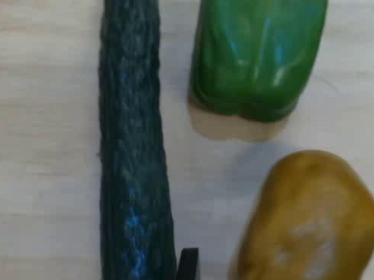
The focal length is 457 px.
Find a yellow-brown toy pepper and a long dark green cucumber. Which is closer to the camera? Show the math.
Yellow-brown toy pepper: at (308, 239), depth ≈ 20.5 cm
Long dark green cucumber: at (133, 151), depth ≈ 23.9 cm
Depths: 20.5 < 23.9
Closer to the camera: yellow-brown toy pepper
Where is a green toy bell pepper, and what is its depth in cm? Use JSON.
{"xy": [257, 57], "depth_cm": 22.9}
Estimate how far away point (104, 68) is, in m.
0.253
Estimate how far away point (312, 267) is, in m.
0.203
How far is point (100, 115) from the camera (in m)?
0.257
